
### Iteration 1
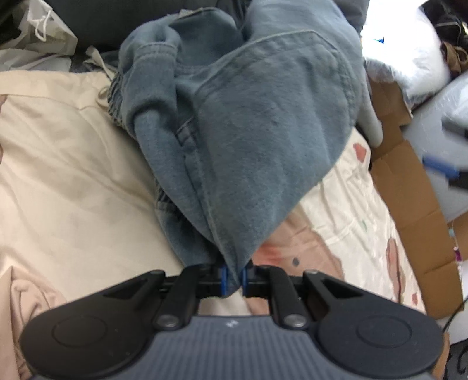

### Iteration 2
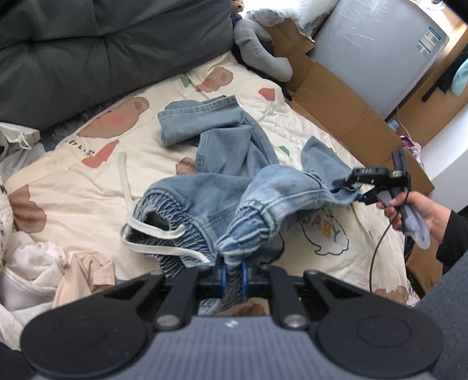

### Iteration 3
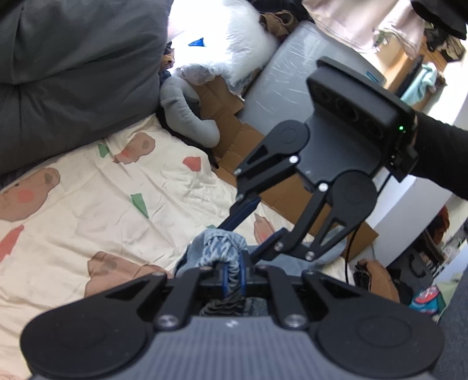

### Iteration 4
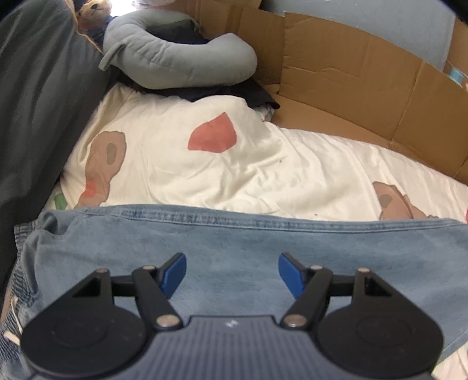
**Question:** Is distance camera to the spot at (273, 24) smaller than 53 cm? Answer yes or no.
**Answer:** Yes

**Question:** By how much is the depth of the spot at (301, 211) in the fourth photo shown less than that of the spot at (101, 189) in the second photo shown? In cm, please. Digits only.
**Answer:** 6.7

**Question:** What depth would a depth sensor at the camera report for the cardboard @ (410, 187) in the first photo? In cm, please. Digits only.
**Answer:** 60.5

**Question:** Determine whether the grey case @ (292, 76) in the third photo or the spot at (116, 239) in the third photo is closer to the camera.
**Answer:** spot at (116, 239) in the third photo

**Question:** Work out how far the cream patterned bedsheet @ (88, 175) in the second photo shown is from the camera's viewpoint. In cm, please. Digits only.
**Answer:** 33.2

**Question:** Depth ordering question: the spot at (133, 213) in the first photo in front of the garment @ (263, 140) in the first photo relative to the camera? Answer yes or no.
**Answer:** No

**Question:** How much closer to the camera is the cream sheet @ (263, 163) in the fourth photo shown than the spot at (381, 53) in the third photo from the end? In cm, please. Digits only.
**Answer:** 21.7

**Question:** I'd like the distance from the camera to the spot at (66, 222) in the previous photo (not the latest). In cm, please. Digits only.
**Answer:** 28.9

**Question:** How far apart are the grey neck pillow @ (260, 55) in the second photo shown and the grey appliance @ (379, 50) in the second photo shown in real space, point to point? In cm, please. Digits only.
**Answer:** 48.9

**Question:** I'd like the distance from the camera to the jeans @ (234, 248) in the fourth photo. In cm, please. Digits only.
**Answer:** 23.2

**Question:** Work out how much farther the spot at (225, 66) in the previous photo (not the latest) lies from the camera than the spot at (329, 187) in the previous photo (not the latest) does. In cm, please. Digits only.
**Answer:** 54.1

